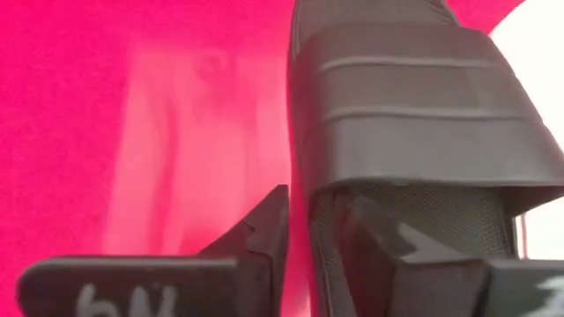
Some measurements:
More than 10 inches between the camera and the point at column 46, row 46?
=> No.
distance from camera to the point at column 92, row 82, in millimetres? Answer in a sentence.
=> In camera coordinates, the point at column 92, row 82 has a depth of 176 millimetres.
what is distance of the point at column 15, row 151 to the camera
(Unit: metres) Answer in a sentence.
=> Seen from the camera, the point at column 15, row 151 lies at a depth of 0.163 metres.
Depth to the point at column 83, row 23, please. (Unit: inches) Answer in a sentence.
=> The distance between the lens and the point at column 83, row 23 is 7.3 inches.
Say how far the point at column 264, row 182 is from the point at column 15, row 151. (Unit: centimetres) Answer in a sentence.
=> Between the point at column 264, row 182 and the point at column 15, row 151, the distance is 14.4 centimetres.
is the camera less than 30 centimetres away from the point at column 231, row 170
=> Yes.
